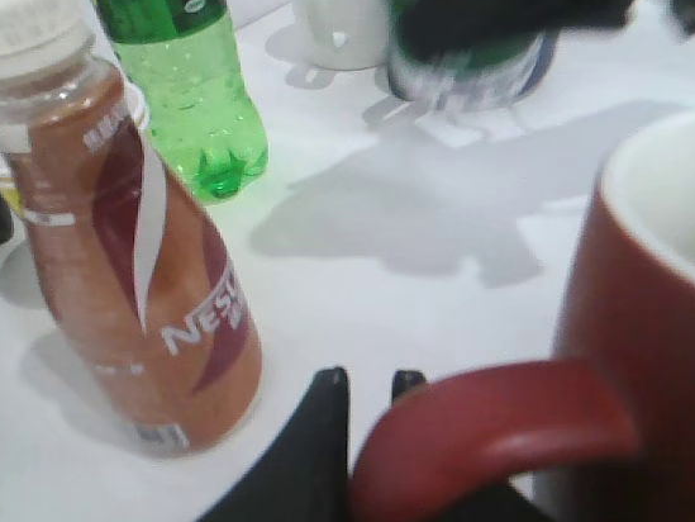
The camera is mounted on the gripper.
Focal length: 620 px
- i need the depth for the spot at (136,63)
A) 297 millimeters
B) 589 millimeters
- A
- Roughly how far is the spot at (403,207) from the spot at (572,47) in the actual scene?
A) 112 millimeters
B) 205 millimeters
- B
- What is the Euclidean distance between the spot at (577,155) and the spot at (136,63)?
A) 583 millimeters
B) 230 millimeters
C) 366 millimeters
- B
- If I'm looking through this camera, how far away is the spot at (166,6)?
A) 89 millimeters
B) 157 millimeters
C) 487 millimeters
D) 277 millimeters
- D
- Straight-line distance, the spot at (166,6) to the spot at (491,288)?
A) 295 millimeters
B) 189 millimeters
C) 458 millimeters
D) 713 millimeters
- B
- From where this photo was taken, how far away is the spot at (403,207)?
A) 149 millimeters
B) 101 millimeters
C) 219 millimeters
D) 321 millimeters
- D
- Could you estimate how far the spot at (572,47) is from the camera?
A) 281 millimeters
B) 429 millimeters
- B
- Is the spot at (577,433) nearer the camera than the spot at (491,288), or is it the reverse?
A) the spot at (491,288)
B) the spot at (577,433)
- B
